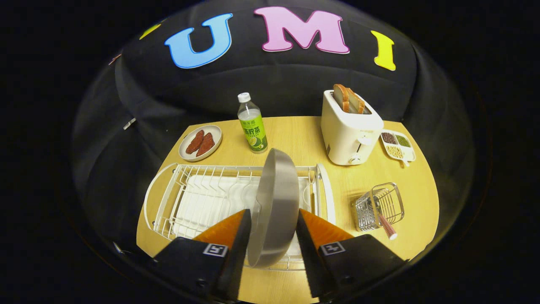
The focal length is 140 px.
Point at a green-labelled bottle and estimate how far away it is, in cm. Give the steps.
Position in the image: (252, 123)
Opposite edges: (242, 126), (262, 119)
Span in pixels = √((262 − 242)² + (126 − 119)²) = 21 px
Physical span ≈ 5.4 cm
Depth = focal length × physical span / span in pixels = 140 × 5.4 / 21 = 36.0 cm
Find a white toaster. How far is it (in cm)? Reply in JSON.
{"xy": [350, 128], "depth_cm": 25.5}
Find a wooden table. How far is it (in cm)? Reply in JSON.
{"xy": [303, 135], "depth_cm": 47.0}
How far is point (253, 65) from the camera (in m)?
0.401
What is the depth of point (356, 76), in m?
0.411
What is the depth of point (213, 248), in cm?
6.1
